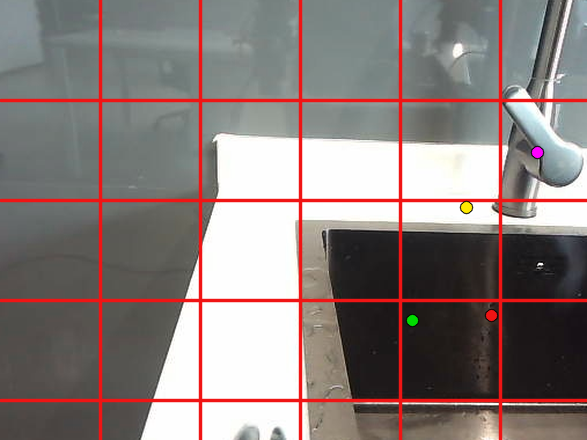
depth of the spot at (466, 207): 58.8 cm
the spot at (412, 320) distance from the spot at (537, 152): 20.1 cm
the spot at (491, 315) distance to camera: 51.8 cm
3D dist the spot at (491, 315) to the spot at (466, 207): 13.1 cm
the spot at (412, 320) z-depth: 51.7 cm
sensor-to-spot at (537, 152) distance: 49.3 cm
